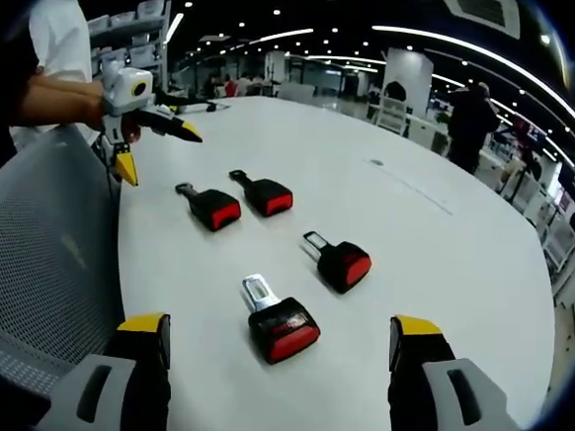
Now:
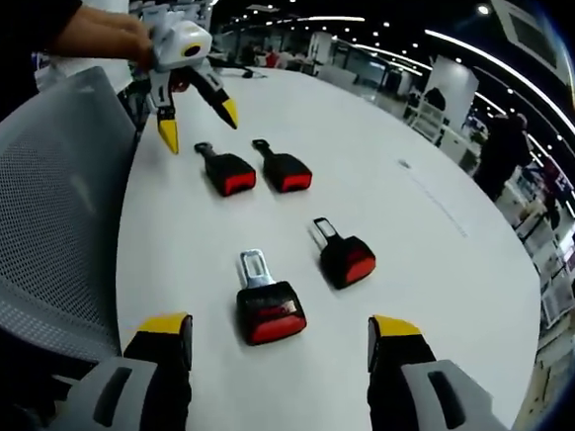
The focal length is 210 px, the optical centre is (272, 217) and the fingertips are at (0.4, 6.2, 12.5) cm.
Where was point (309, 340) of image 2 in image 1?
[326, 346]
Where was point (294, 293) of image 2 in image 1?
[302, 305]
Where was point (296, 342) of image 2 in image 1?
[315, 351]
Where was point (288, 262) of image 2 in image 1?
[289, 279]
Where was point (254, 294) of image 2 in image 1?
[264, 315]
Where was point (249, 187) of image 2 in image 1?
[236, 217]
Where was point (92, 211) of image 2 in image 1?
[84, 265]
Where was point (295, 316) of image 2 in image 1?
[308, 327]
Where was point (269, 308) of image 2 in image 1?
[281, 325]
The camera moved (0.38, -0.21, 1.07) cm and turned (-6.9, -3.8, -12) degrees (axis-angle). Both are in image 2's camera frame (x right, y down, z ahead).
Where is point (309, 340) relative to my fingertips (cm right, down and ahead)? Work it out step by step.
Match in image 1: (326, 346)
Lens distortion: too large to triangulate
Estimated depth: about 16.7 cm
Right of the camera: about 3.4 cm
Down from the camera: about 11.3 cm
From the fingertips = (right, down, depth) - fingertips = (3.4, 11.3, 16.7) - (0.4, 6.2, 12.5) = (3.0, 5.1, 4.2) cm
Between the fingers? no
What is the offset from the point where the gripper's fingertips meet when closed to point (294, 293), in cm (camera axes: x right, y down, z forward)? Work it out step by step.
Match in image 1: (302, 305)
Lens distortion: too large to triangulate
Estimated depth: about 17.2 cm
Right of the camera: about 1.9 cm
Down from the camera: about 6.5 cm
From the fingertips = (right, down, depth) - fingertips = (1.9, 6.5, 17.2) - (0.4, 6.2, 12.5) = (1.5, 0.3, 4.7) cm
Between the fingers? no
